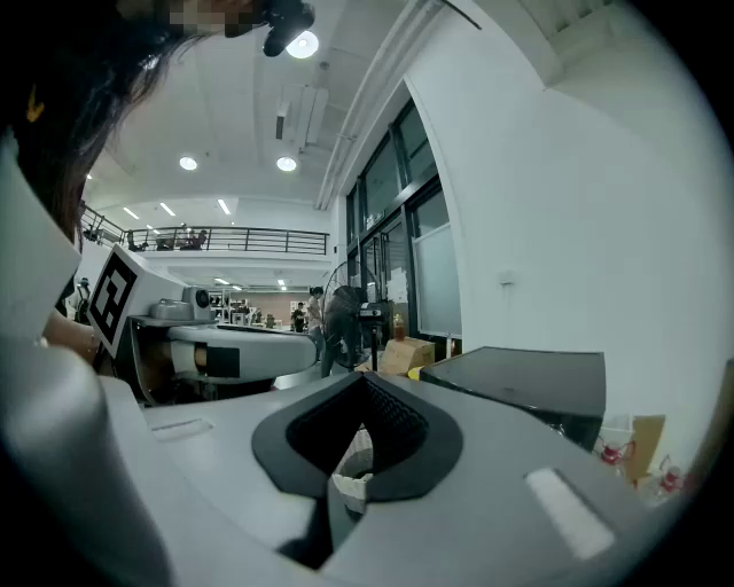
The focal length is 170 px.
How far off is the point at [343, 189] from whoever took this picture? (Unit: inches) 179.8 in.
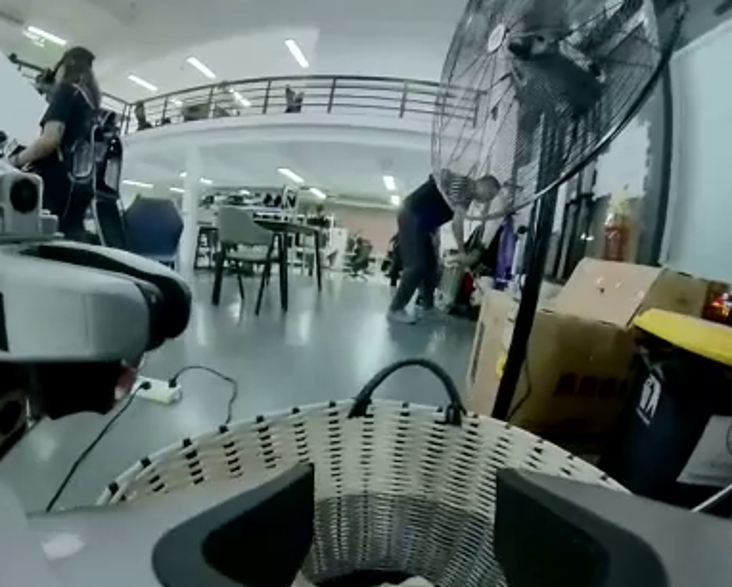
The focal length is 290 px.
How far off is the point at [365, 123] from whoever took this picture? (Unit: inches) 177.6 in.
